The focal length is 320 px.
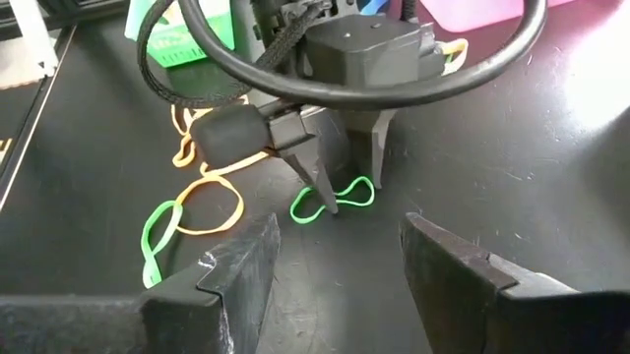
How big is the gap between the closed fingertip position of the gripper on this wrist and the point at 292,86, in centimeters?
5.5

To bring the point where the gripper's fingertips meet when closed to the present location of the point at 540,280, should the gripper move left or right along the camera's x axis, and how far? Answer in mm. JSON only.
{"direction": "right", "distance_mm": 34}

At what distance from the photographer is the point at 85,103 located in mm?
373

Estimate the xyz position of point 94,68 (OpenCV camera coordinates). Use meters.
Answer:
(-0.282, -0.136, 0.408)

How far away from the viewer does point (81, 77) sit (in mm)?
401

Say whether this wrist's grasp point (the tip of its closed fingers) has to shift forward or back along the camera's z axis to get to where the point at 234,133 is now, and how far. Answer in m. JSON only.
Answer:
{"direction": "forward", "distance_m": 0.072}

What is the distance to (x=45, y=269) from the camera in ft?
0.88

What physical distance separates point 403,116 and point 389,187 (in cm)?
7.7

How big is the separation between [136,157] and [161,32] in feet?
0.45

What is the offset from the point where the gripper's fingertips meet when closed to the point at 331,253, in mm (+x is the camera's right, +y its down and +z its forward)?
(3, 41, 134)

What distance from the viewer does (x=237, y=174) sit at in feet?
0.96

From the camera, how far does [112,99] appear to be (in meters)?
0.37

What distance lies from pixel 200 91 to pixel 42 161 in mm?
178

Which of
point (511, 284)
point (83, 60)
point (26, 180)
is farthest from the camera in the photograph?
point (83, 60)

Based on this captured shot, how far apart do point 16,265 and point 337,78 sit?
1.032ft

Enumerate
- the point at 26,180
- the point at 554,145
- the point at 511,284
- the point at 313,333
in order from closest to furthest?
1. the point at 511,284
2. the point at 313,333
3. the point at 554,145
4. the point at 26,180

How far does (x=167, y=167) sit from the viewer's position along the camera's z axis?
306 millimetres

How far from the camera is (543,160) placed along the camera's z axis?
259 millimetres

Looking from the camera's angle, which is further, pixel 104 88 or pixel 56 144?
pixel 104 88

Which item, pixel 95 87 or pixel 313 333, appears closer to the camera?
pixel 313 333

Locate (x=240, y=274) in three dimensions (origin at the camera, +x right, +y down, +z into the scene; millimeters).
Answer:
(-15, 21, 67)

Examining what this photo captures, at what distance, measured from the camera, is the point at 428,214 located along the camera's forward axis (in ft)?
0.81

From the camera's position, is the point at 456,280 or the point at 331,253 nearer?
the point at 456,280

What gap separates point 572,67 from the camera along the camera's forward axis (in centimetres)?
30.4

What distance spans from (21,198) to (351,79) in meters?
0.35

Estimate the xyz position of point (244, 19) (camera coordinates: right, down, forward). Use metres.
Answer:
(-0.090, -0.203, 0.416)

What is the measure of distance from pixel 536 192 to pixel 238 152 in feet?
0.74
